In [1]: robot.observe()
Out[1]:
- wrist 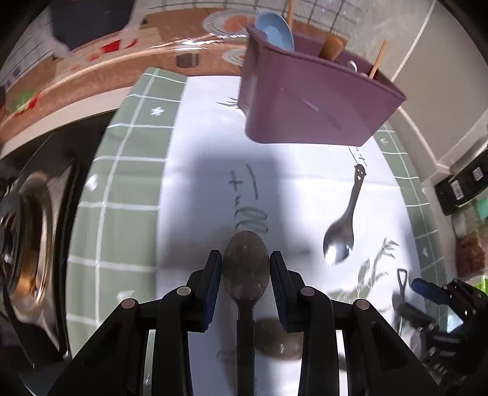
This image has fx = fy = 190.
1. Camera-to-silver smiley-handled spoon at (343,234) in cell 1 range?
about 160 mm
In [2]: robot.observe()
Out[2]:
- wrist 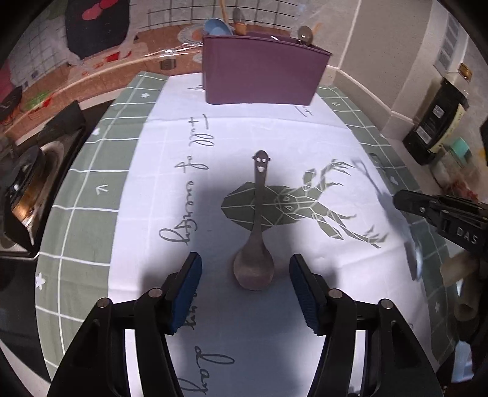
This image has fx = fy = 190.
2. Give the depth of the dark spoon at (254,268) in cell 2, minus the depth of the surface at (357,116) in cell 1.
-37 mm
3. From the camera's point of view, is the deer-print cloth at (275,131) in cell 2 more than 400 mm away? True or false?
false
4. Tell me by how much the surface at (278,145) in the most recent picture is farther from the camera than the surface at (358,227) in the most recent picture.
about 46 mm
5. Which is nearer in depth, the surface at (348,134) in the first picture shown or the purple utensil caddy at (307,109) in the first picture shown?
the purple utensil caddy at (307,109) in the first picture shown
